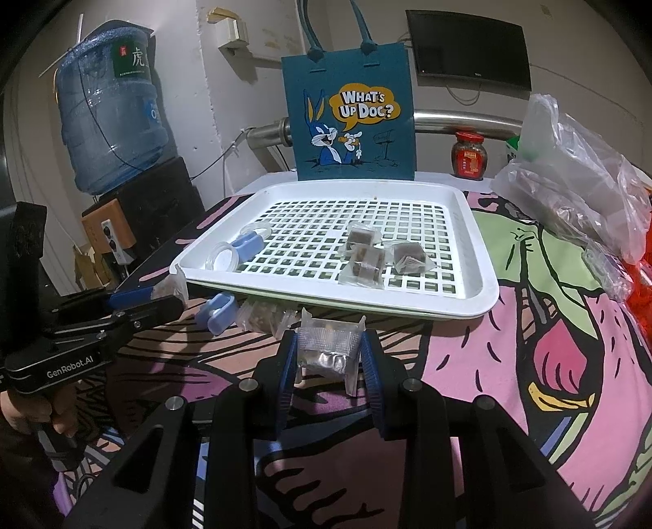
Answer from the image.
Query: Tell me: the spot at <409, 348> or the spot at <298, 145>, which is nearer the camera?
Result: The spot at <409, 348>
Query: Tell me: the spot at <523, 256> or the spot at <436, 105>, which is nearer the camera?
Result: The spot at <523, 256>
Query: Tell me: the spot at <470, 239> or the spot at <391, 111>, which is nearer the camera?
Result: The spot at <470, 239>
